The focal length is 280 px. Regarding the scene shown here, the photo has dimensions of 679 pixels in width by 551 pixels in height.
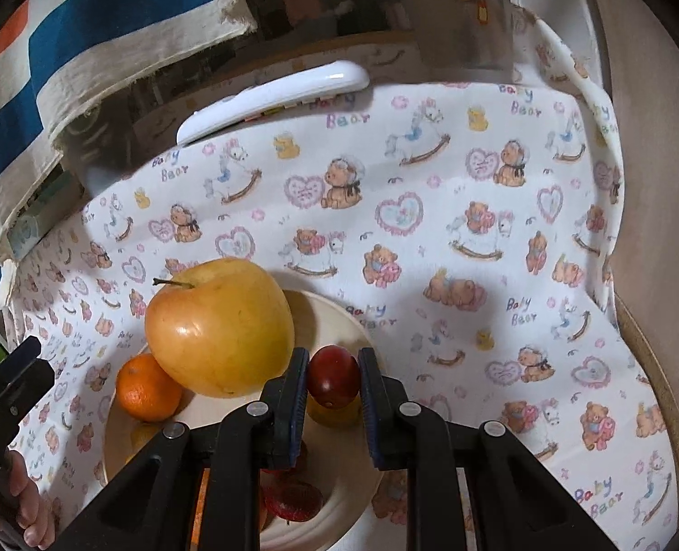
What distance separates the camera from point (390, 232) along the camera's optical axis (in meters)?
0.208

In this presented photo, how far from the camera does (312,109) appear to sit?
0.505 feet

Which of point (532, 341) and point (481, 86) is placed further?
point (532, 341)

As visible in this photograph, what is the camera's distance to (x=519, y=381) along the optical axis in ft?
0.495

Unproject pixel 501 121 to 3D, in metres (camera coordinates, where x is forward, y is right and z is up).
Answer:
(0.151, 0.115, 0.110)

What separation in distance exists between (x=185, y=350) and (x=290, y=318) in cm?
6.1

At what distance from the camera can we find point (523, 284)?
186mm

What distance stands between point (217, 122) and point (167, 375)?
17.0 centimetres

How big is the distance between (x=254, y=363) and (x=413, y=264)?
141 millimetres

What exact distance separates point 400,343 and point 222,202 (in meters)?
0.163

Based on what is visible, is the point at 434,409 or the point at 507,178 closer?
the point at 434,409

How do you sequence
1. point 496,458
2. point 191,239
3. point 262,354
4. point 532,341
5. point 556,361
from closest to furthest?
point 496,458
point 262,354
point 556,361
point 532,341
point 191,239

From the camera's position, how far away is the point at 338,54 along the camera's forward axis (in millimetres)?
224

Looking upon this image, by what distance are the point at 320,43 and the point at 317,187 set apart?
203 mm

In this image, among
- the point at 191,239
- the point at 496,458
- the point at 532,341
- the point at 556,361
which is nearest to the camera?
the point at 496,458

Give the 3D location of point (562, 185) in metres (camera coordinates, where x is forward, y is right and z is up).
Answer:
(0.167, 0.184, 0.075)

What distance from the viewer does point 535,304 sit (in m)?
0.193

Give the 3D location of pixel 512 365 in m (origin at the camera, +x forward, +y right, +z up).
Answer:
(0.167, 0.126, -0.064)

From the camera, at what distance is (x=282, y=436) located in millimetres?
67

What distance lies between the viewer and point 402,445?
66 mm

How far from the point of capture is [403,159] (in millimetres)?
175

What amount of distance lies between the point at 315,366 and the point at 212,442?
2.09 inches

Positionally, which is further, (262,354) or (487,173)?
(487,173)
